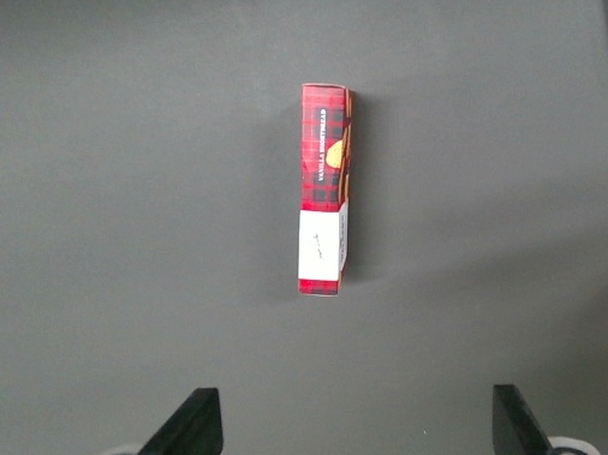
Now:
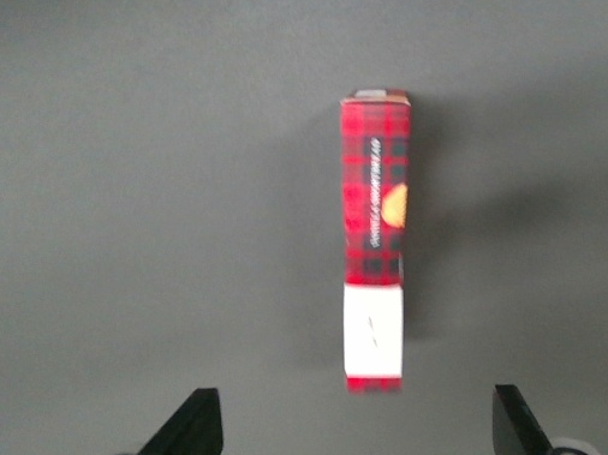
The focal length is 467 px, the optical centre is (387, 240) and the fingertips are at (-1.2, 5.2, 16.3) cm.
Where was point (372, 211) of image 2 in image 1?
[320, 157]
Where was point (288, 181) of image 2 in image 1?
[269, 151]
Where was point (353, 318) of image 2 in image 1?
[305, 235]
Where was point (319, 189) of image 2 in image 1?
[291, 158]
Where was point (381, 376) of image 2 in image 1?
[324, 280]
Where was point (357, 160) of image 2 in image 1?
[310, 123]
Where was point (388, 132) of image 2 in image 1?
[332, 105]
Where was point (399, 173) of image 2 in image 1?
[338, 132]
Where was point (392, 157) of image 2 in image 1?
[334, 122]
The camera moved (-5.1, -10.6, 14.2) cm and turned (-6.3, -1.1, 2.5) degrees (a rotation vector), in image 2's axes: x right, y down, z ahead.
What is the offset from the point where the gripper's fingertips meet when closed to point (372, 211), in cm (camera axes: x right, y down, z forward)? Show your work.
Match in image 1: (320, 157)
Lens distortion: small
Corrected for the turn = (320, 157) rotated by (6.3, 1.1, -2.5) degrees = (323, 106)
Disparity in y = 106 - 211 = -105 px
Pixels from centre = 106 - 240 = -134 px
Depth = (focal length * move down - pixels from centre * move ahead) / disparity = (467 * (-10.6) - (-134) * 14.2) / (-105) = (-4950.2 - (-1902.8)) / (-105) = -3047.4 / (-105) = 29.0 cm
Right of the camera = (x - centre x) * depth / focal length = (372 - 387) * 29.0 / 467 = -0.9 cm
Down from the camera = (y - centre y) * depth / focal length = (211 - 240) * 29.0 / 467 = -1.8 cm
Offset = (right, down, depth) - fingertips = (-0.9, -1.8, 29.0) - (-1.2, 5.2, 16.3) = (0.3, -7.0, 12.7) cm
Between the fingers? no
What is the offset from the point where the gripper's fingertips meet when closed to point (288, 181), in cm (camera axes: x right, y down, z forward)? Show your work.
Match in image 1: (269, 151)
Lens distortion: small
Corrected for the turn = (269, 151) rotated by (6.3, 1.1, -2.5) degrees = (270, 102)
Disparity in y = 102 - 181 = -79 px
Pixels from centre = 102 - 240 = -138 px
Depth = (focal length * move down - pixels from centre * move ahead) / disparity = (467 * (-10.6) - (-138) * 14.2) / (-79) = (-4950.2 - (-1959.6)) / (-79) = -2990.6 / (-79) = 37.9 cm
Right of the camera = (x - centre x) * depth / focal length = (288 - 387) * 37.9 / 467 = -8.0 cm
Down from the camera = (y - centre y) * depth / focal length = (181 - 240) * 37.9 / 467 = -4.8 cm
Offset = (right, down, depth) - fingertips = (-8.0, -4.8, 37.9) - (-1.2, 5.2, 16.3) = (-6.8, -10.0, 21.6) cm
Between the fingers? no
